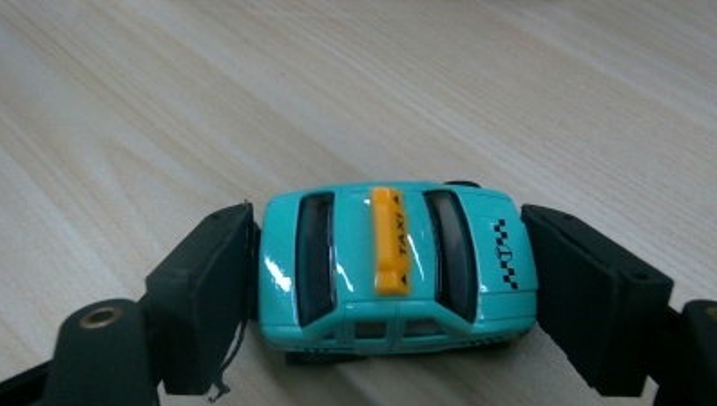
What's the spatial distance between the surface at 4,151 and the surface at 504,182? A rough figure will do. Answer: roughly 6 inches
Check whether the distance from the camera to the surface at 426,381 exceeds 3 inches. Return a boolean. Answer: true
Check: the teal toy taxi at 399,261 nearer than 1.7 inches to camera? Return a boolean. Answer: false
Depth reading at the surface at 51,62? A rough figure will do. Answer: roughly 5 inches
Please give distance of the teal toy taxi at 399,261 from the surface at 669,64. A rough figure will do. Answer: roughly 5 inches
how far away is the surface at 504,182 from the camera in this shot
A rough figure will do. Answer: roughly 5 inches
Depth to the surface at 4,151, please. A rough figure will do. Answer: roughly 5 inches
